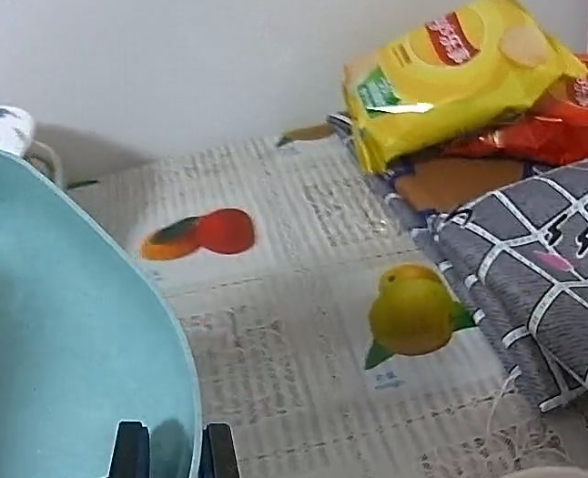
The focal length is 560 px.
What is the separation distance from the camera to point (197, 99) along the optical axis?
18.86 inches

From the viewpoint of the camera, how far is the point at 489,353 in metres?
0.307

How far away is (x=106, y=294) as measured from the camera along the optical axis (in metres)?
0.131

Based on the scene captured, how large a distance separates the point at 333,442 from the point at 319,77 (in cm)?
33.6

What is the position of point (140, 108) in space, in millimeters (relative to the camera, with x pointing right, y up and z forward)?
(-130, 115, 468)

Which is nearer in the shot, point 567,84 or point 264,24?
point 567,84

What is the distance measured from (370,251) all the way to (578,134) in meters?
0.192

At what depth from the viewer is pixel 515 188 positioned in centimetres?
34.3

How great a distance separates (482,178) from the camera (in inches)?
16.32

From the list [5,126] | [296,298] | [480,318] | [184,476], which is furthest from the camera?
[5,126]

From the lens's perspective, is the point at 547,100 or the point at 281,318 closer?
the point at 281,318

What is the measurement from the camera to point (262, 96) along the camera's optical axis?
49.4 cm

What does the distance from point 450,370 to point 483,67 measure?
212 millimetres

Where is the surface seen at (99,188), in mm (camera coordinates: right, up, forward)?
(-166, 46, 464)

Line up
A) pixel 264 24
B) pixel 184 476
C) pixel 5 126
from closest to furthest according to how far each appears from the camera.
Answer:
1. pixel 184 476
2. pixel 5 126
3. pixel 264 24

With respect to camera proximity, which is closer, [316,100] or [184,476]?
[184,476]

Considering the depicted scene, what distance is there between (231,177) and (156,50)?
126mm

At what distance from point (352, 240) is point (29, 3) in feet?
1.019

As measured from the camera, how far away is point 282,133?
503 mm

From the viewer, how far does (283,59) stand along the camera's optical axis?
48.0cm

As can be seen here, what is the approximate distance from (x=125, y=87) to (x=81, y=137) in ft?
0.198

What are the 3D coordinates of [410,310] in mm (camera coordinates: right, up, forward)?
(70, -41, 330)

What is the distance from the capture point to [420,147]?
40.5 cm
